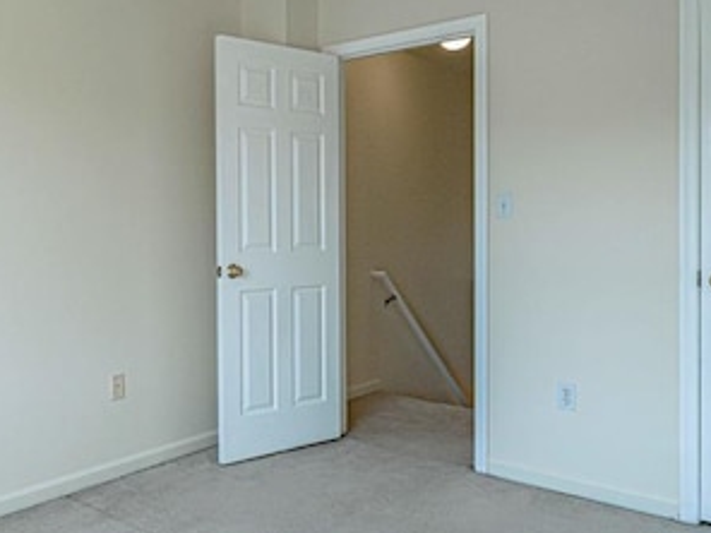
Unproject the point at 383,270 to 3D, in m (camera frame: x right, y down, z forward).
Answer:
(0.15, 0.02, 5.18)

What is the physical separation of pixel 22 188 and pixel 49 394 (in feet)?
2.82

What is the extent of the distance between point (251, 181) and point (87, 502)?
160 cm

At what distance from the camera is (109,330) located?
10.1ft

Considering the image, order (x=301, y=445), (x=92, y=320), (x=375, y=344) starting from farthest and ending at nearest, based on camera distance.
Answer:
(x=375, y=344)
(x=301, y=445)
(x=92, y=320)

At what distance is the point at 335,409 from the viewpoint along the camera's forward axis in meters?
3.88

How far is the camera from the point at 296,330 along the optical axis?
12.0ft

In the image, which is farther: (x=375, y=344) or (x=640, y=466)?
(x=375, y=344)

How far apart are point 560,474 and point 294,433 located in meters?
1.21

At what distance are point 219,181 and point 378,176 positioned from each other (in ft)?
6.38

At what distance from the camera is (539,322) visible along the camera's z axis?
3.35 meters

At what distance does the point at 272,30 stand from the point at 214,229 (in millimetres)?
1089

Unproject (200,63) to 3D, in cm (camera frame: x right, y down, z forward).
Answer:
(-79, -103, 351)

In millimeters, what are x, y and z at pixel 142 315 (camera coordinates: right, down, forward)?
(-1001, 230, 3241)

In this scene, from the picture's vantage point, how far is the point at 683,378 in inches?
120

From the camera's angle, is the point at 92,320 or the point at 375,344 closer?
the point at 92,320

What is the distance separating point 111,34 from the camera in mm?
3024

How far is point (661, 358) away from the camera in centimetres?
310

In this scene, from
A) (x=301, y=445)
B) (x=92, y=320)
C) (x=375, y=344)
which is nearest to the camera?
(x=92, y=320)

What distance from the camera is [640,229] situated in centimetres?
310

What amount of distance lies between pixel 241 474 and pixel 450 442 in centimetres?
119

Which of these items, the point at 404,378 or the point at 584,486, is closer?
the point at 584,486

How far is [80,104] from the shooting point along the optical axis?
2.88 metres
